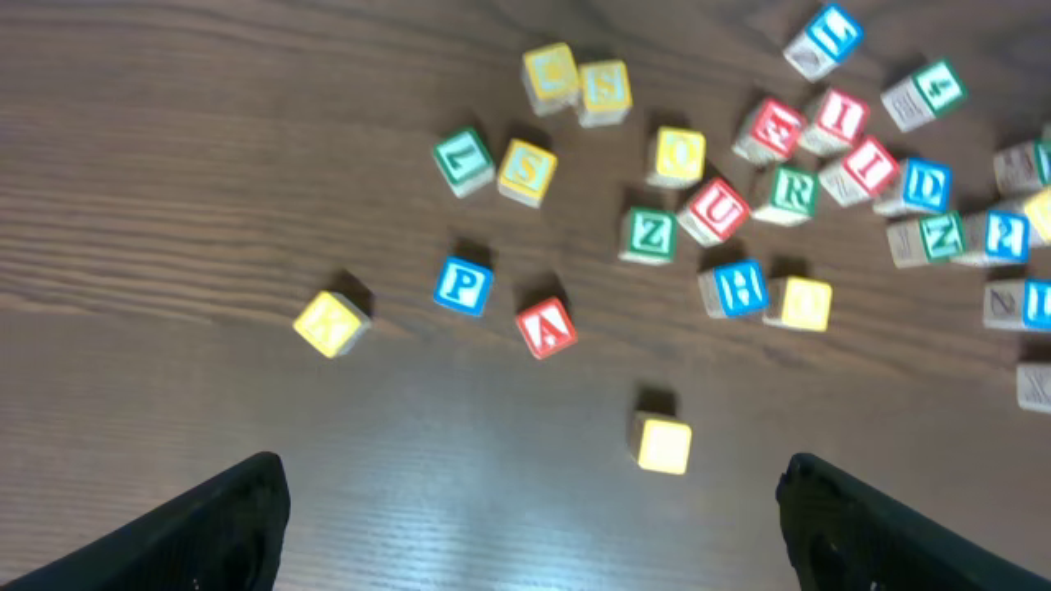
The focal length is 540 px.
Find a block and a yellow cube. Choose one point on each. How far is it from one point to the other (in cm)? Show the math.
Block: at (330, 322), depth ≈ 32.9 cm
Yellow cube: at (662, 432), depth ≈ 33.6 cm
Gap in the image plane ≈ 21.8 cm
Depth gap = 33.6 − 32.9 = 0.7 cm
Total distance = √(gap in the image plane² + depth gap²) = √(21.8² + 0.7²) = 21.8 cm
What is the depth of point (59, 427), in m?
0.35
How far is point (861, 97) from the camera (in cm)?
38.2
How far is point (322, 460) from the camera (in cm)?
35.5
